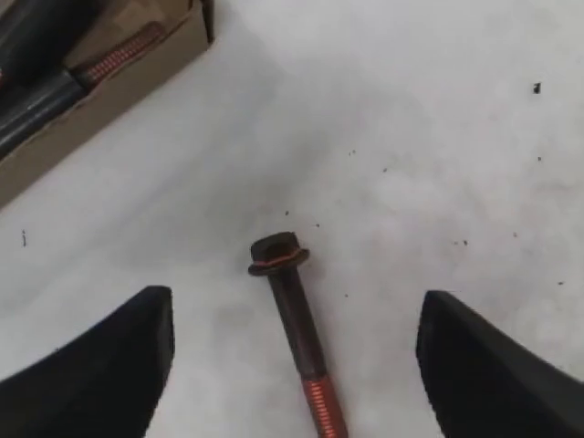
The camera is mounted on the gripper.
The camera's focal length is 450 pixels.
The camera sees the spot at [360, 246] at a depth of 15.8 cm.
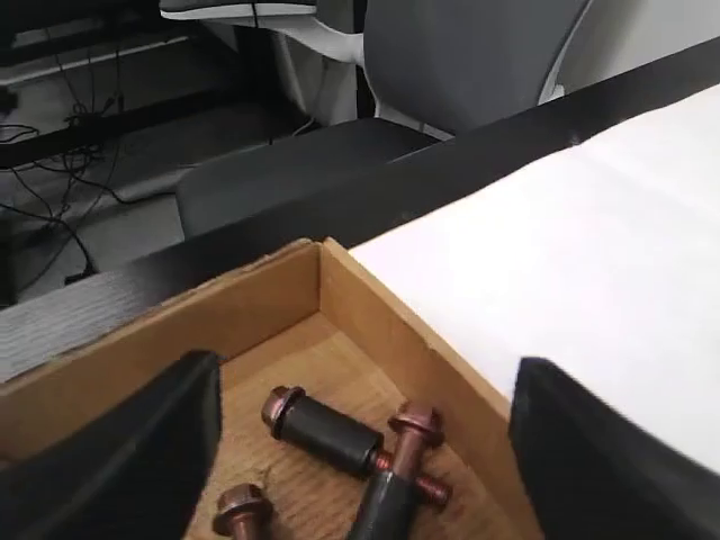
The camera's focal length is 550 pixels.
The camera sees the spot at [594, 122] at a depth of 39.8 cm.
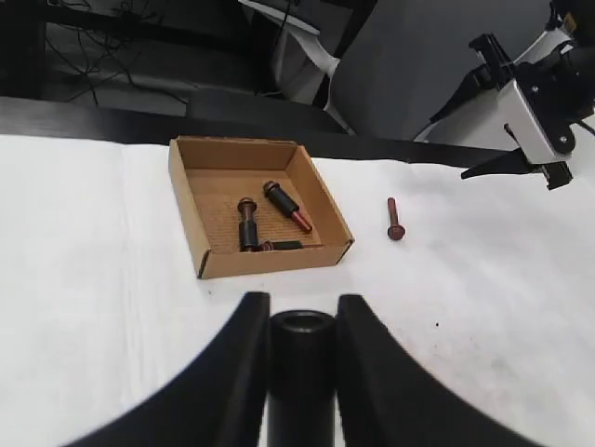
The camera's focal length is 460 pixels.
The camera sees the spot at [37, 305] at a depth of 34.3 cm.
